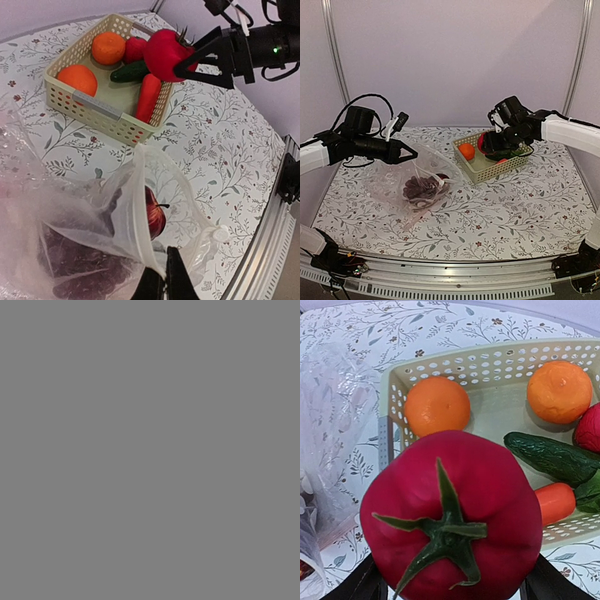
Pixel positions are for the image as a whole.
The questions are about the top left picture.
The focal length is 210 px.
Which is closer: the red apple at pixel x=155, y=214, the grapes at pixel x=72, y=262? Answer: red apple
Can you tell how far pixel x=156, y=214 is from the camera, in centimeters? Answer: 21.8
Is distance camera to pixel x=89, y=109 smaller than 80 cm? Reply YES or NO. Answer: YES
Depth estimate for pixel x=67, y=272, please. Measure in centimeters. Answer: 24.5
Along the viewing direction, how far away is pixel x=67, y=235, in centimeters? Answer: 27.0
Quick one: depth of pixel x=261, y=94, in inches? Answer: 27.1
